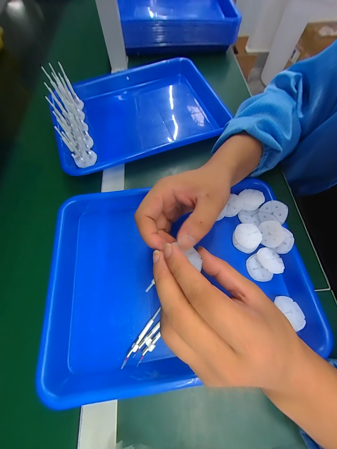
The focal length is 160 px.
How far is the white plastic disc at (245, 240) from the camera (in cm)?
24.3
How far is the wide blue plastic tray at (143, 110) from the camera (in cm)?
34.9
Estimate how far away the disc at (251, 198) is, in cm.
26.1
